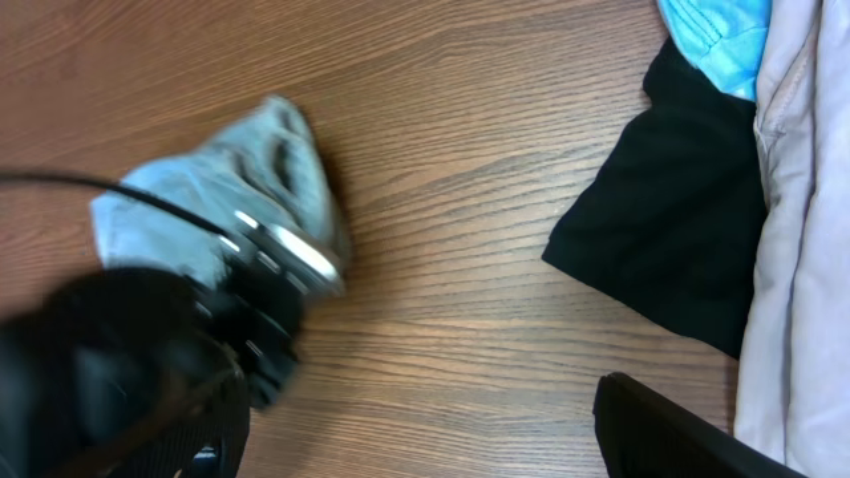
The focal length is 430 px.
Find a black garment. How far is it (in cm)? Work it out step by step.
Position in the image: (654, 239)
Edge pixels: (636, 310), (751, 104)
Span in pixels = √((751 - 636)² + (310 - 104)²) = 236 px
Real span ≈ 13.6 cm
Depth = focal length · real span / span in pixels = 430 · 13.6 / 236 = 24.8 cm
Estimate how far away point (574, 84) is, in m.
0.29
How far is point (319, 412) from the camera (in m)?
0.40
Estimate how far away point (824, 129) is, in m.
0.20
